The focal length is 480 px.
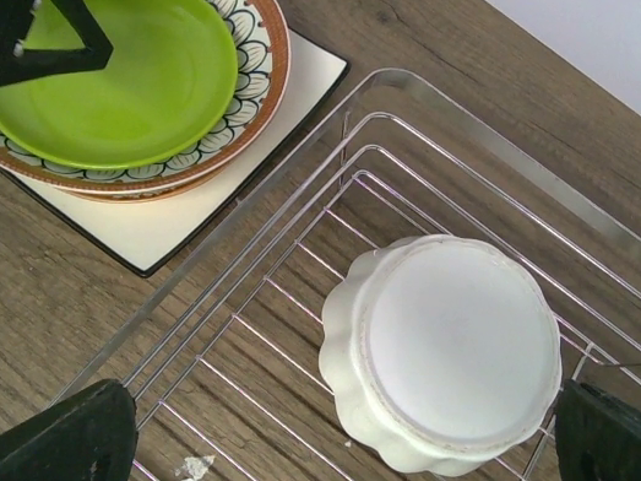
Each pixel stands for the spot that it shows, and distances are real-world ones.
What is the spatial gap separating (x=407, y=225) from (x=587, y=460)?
0.271m

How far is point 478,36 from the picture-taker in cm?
42.0

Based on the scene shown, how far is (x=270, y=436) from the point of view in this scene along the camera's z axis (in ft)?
0.940

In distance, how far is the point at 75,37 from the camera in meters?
0.308

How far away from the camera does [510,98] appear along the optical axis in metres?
0.402

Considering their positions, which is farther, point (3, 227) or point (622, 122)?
point (622, 122)

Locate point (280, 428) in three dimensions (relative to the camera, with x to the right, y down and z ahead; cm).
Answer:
(-2.4, 11.3, 28.9)

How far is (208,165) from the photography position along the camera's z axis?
273 mm

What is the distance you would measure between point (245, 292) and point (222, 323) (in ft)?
0.080

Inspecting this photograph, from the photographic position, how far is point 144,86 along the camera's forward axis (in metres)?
0.310

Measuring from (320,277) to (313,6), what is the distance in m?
0.236

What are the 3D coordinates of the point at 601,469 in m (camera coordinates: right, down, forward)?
(0.047, 0.038, 0.077)

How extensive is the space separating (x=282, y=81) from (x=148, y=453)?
23.3 centimetres

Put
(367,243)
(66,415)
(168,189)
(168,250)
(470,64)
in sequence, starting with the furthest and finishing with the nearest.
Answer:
(470,64) > (367,243) > (168,250) > (168,189) > (66,415)

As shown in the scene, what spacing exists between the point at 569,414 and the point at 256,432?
9.08 inches

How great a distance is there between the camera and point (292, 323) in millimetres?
311

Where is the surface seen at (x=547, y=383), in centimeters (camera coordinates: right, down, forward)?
(11.8, 7.5, 24.4)

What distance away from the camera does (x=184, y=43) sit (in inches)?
12.65

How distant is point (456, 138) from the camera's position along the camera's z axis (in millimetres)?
379

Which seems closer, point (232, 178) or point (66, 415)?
point (66, 415)

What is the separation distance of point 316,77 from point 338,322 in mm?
185

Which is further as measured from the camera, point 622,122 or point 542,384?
point 622,122

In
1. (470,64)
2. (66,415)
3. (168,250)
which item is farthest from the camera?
(470,64)
